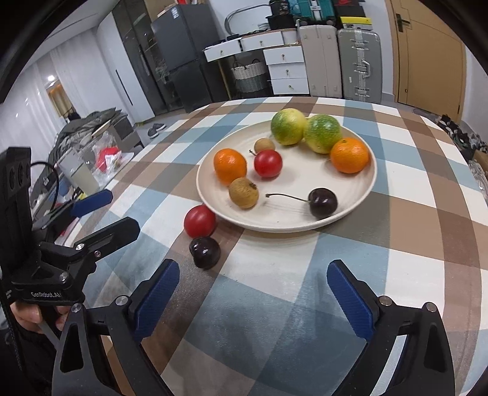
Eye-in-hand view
Operator: Camera-wise, the yellow fruit at x=243, y=191 or the green fruit at x=288, y=122, which is closer?
Robot: The yellow fruit
Operator: How far off is the yellow fruit at x=243, y=191 from the red tomato at x=200, y=221?
Robot: 2.1 inches
Operator: Let me know the depth of the red tomato at x=200, y=221.
Robot: 7.3 inches
Operator: Does the yellow fruit at x=243, y=191 fit in 3 inches of space side to side?
Robot: Yes
Operator: So how far away from us is the cream plate at x=305, y=171 in this picture?
Robot: 9.2 inches
